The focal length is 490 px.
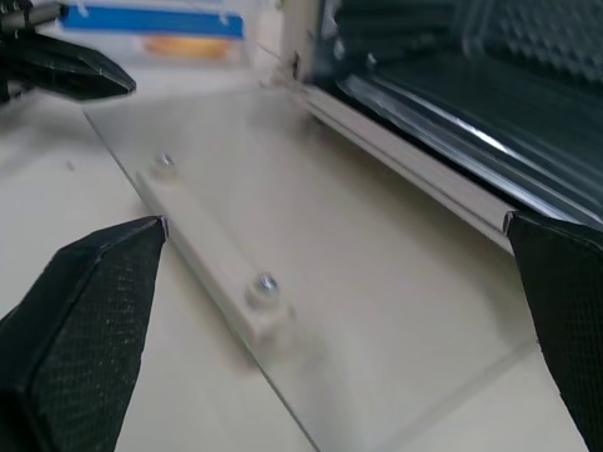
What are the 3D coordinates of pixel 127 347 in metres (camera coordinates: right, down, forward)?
(-0.028, 0.020, 0.082)

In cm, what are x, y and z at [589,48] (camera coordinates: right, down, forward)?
(23.6, -14.6, 38.5)

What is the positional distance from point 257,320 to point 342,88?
0.220 m

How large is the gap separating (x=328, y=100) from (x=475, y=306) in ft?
0.575

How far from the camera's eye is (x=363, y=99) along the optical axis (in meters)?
0.348

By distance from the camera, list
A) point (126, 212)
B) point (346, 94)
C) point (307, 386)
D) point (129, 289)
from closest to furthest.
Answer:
point (129, 289) → point (307, 386) → point (126, 212) → point (346, 94)

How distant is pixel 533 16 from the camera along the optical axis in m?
0.414

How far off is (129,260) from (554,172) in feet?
0.890

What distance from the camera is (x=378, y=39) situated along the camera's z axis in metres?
0.388

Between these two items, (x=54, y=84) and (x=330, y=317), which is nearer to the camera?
(x=330, y=317)

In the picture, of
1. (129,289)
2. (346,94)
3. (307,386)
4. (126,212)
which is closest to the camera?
(129,289)

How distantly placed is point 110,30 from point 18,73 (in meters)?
0.123

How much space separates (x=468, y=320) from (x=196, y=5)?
34.5 cm

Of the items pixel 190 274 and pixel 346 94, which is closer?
pixel 190 274

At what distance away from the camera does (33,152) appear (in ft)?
1.044

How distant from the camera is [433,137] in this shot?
305 millimetres

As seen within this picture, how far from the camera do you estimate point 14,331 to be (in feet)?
0.203

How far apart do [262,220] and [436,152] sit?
112 mm

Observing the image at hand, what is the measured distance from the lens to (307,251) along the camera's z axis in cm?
26.2

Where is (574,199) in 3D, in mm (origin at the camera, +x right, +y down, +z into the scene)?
(149, -15, 261)

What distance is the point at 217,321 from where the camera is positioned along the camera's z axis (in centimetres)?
21.7

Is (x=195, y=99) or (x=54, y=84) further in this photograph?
(x=195, y=99)

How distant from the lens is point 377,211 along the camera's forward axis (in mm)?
298
